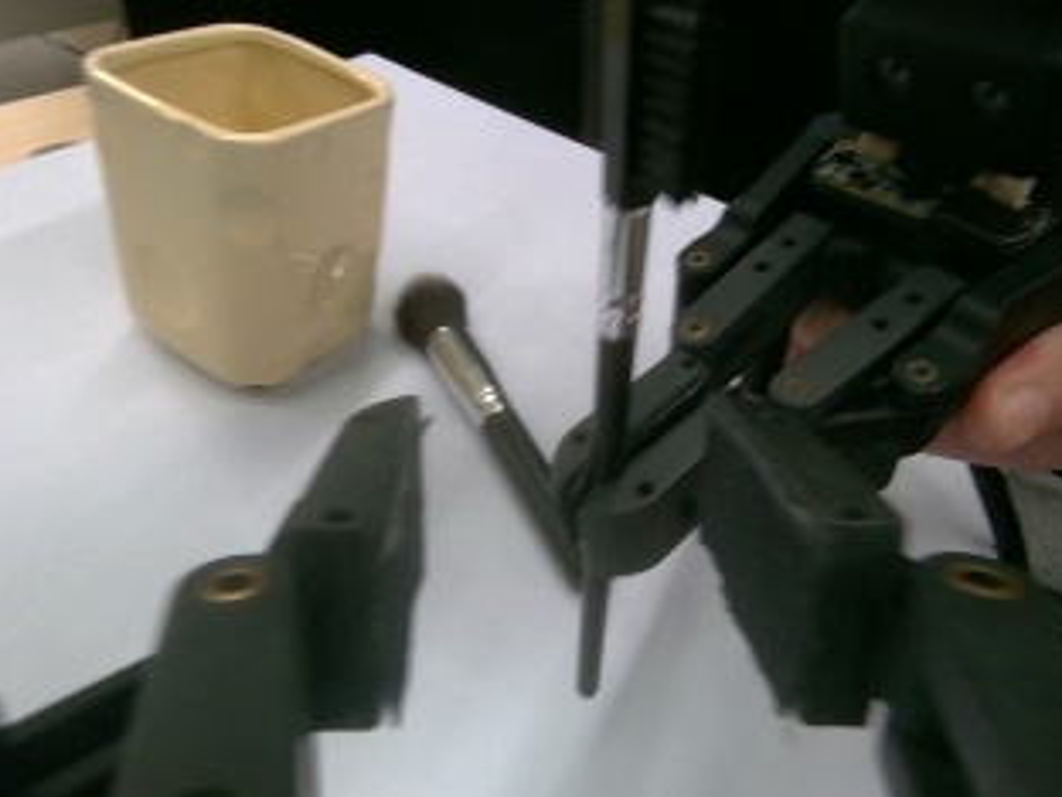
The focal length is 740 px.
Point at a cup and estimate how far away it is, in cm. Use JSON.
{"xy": [243, 195], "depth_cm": 22.9}
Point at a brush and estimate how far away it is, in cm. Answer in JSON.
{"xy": [610, 342], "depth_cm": 11.3}
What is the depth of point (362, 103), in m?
0.251
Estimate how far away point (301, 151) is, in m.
0.231
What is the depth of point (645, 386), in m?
0.143
